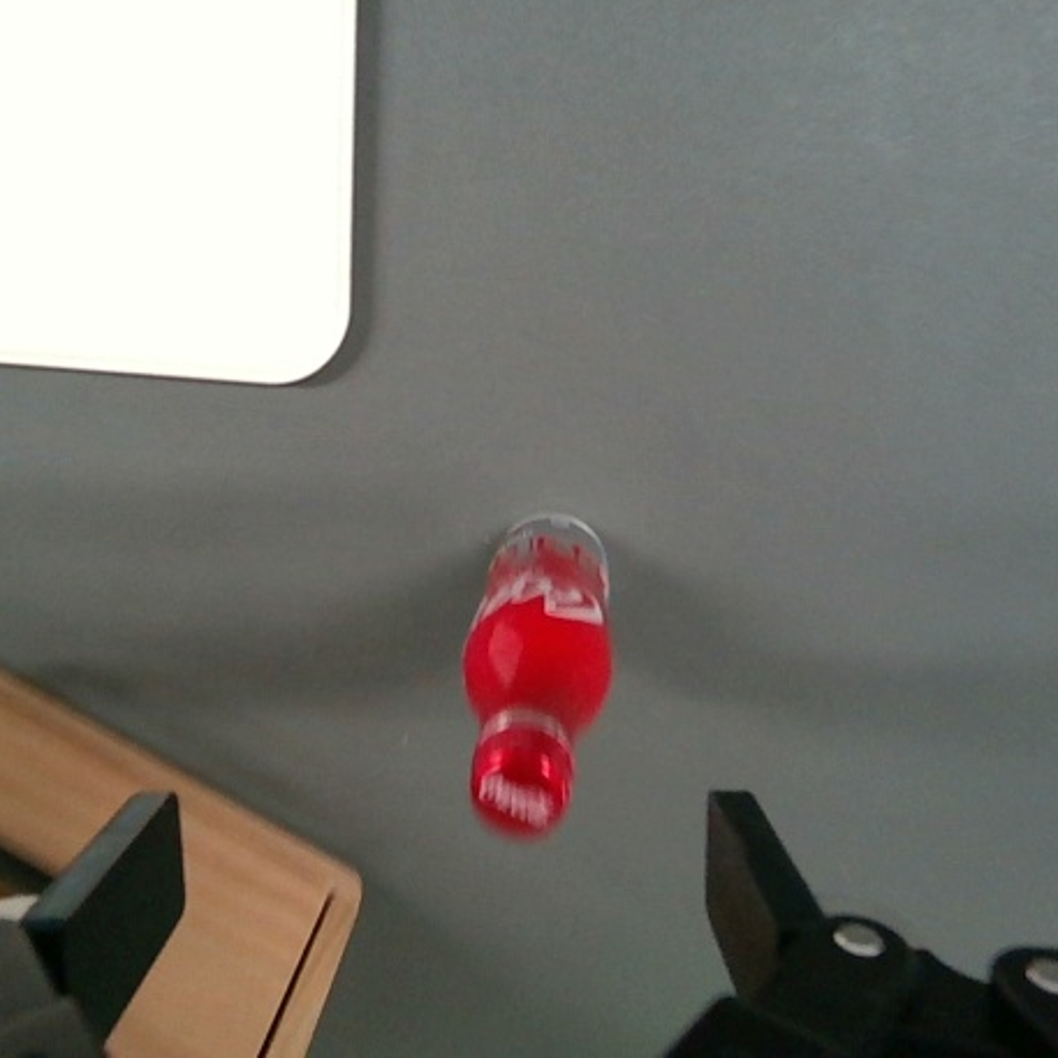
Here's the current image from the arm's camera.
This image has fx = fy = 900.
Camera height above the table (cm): 39
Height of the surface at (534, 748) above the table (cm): 17
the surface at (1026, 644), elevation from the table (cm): 0
